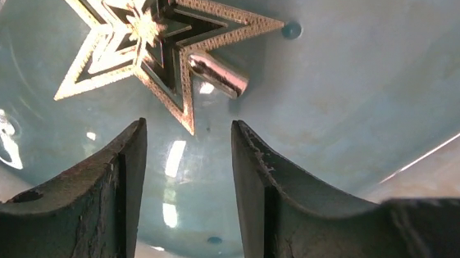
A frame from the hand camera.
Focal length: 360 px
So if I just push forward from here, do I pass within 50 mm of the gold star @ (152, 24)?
yes
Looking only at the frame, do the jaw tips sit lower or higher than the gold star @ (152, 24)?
The jaw tips are lower in the frame.
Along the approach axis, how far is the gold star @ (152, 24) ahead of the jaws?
Still 23 mm.
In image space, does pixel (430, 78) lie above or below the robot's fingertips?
Pixel (430, 78) appears above the robot's fingertips in the image.
